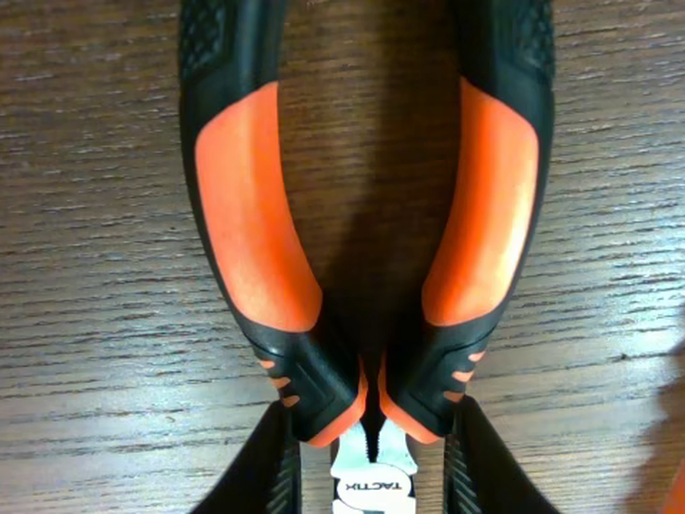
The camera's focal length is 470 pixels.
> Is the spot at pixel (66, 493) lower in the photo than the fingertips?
yes
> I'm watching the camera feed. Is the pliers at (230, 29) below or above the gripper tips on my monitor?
above
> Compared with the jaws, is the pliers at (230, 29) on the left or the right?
left
